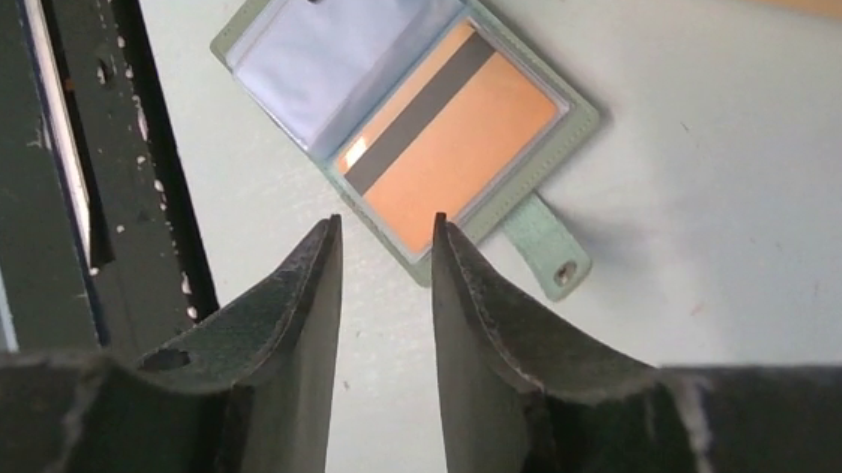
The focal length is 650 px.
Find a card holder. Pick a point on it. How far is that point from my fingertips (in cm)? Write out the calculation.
Where the fingertips would meet: pixel (385, 234), depth ≈ 14.9 cm
Card holder: pixel (397, 81), depth ≈ 28.1 cm
Ahead = object depth − fingertip depth = 28.1 − 14.9 = 13.2 cm
Right of the fingertips ≈ 0.4 cm
Down from the fingertips ≈ -5.1 cm
Straight-line distance = √(ahead² + right² + down²) = √(13.2² + 0.4² + (-5.1)²) = 14.2 cm
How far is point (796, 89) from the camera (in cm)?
23.7
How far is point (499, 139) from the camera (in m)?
0.265
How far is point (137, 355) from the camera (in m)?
0.333
